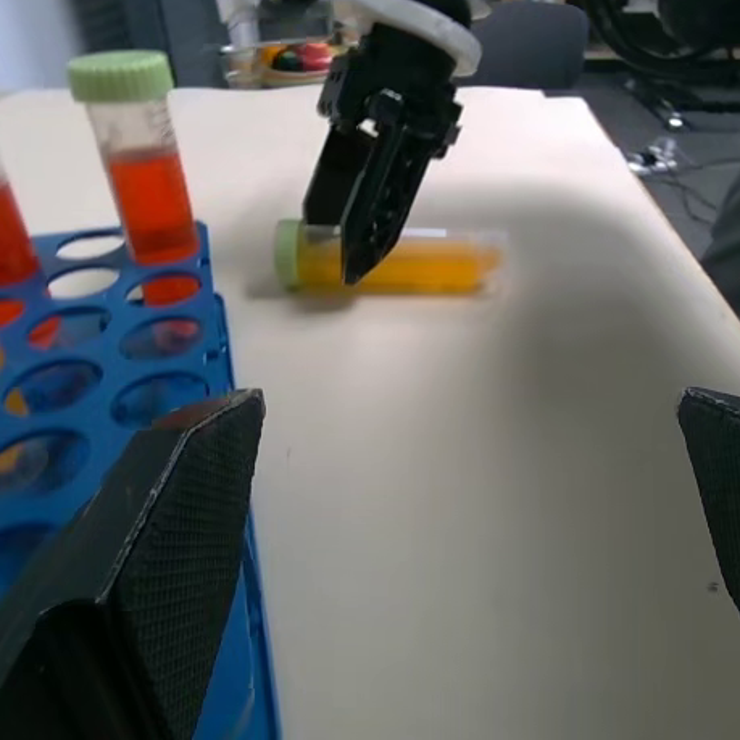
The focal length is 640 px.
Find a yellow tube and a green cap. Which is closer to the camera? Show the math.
Yellow tube: pixel (432, 260), depth ≈ 32.3 cm
Green cap: pixel (131, 74), depth ≈ 22.8 cm
Compare the depths: 22.8 < 32.3
Closer to the camera: green cap
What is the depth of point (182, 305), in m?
0.24
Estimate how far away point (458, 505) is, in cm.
21.6
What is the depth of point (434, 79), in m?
0.29
